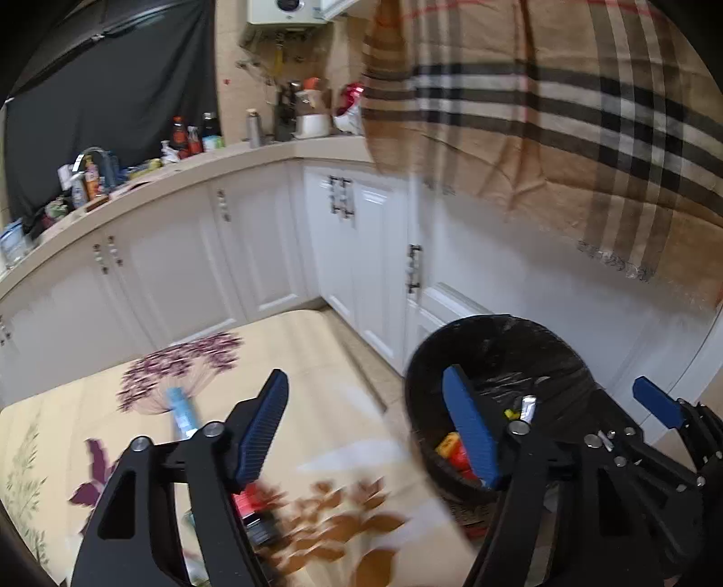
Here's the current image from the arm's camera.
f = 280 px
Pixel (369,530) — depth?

0.130 m

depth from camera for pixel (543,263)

0.346 m

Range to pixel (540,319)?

0.380 m

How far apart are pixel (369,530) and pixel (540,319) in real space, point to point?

0.392 m

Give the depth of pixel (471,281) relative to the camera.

0.489 m

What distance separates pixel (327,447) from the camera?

0.182 m

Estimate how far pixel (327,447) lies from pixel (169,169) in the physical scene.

1.478 m

